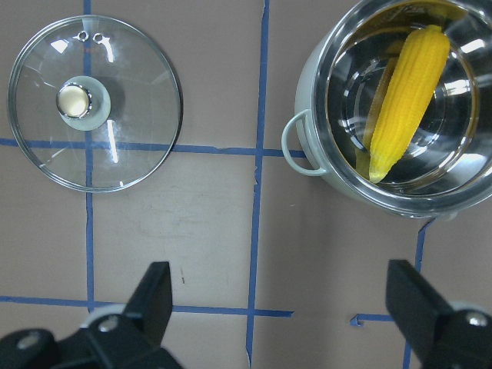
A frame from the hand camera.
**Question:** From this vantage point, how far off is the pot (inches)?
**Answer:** 17.0 inches

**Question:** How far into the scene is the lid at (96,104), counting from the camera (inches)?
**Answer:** 17.8 inches

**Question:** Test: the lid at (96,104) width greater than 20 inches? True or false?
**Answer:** False

